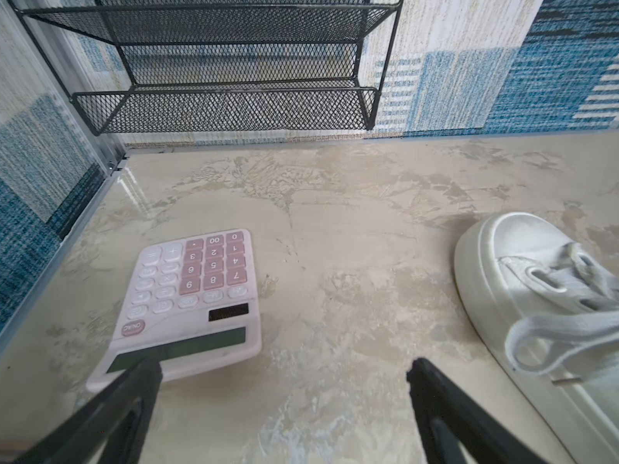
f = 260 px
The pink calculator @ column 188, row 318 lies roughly 0.143 m from the fingertips.
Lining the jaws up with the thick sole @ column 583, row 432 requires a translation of 0.184 m to the right and 0.089 m down.
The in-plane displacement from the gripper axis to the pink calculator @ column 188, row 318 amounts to 0.075 m to the left and 0.072 m down.
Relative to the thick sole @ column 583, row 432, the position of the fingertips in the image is higher.
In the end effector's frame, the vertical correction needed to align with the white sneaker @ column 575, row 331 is 0.031 m down.
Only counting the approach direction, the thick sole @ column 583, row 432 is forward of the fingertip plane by 0.025 m.
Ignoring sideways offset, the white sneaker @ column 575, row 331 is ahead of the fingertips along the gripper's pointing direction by 0.045 m.
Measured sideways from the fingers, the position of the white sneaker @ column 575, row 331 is 0.171 m to the right.
